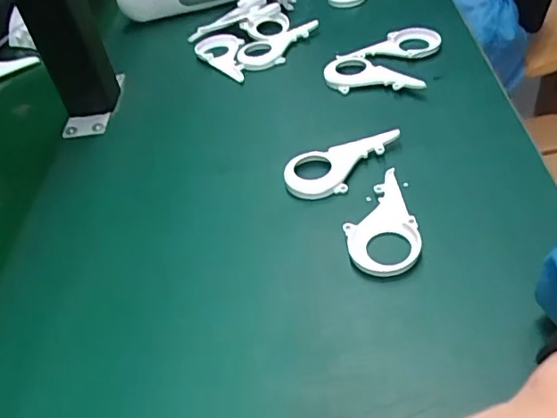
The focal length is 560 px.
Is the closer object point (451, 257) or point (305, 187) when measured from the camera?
point (451, 257)

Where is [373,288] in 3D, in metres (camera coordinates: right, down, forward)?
(0.058, 0.048, 0.338)

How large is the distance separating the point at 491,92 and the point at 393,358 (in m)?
0.270

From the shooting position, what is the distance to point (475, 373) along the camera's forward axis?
0.955ft

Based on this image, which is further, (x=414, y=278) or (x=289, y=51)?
(x=289, y=51)

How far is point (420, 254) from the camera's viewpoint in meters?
0.349

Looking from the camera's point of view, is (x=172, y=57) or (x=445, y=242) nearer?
(x=445, y=242)

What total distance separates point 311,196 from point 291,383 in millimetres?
142

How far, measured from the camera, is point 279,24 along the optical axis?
59.8 centimetres

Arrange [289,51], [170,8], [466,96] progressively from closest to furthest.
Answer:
[466,96] < [289,51] < [170,8]

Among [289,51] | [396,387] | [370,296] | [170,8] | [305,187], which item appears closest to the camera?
[396,387]

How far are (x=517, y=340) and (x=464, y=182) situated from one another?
5.23 inches

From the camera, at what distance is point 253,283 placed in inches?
14.22

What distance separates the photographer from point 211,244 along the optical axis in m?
0.389

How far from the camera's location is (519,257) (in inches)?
13.47

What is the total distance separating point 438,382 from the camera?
0.951ft

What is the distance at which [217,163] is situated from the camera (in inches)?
17.54

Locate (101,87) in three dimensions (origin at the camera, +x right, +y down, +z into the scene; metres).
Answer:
(-0.161, -0.110, 0.507)

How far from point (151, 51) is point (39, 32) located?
0.441ft

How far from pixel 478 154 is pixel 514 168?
31mm

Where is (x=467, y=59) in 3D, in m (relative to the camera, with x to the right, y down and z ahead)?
(0.172, -0.137, 0.510)

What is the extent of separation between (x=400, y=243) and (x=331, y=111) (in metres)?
0.179

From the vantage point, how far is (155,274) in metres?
0.380
